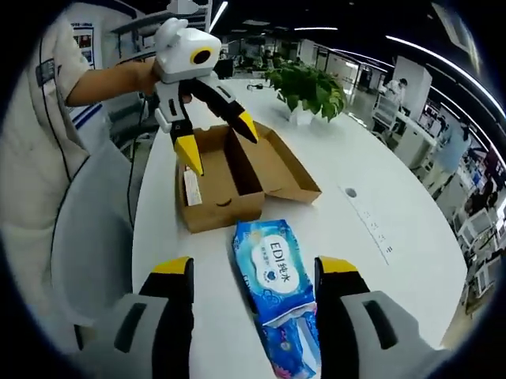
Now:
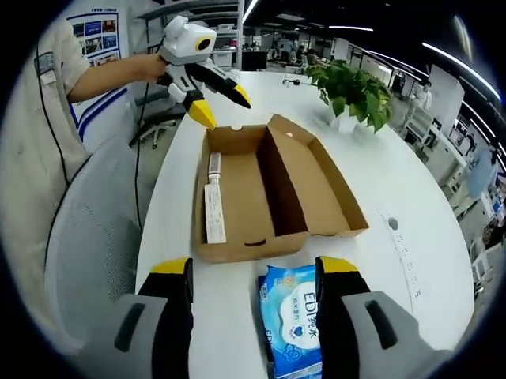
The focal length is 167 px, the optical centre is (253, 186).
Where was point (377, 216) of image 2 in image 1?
[334, 189]
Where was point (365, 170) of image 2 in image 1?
[321, 153]
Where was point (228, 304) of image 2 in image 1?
[210, 264]
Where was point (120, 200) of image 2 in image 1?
[115, 194]
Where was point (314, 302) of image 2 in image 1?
[280, 250]
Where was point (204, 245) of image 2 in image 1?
[186, 208]
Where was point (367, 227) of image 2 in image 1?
[319, 191]
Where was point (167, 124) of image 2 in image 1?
[141, 137]
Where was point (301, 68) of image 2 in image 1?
[267, 72]
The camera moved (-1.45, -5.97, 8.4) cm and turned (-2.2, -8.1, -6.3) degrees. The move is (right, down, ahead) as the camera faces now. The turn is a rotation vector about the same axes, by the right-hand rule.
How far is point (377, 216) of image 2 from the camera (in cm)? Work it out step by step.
In image 1: (334, 189)
Lens distortion: too large to triangulate
Depth by eye ≈ 33.0 cm
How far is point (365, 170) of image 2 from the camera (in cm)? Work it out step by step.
In image 1: (321, 153)
Lens distortion: too large to triangulate
Depth by eye ≈ 44.1 cm
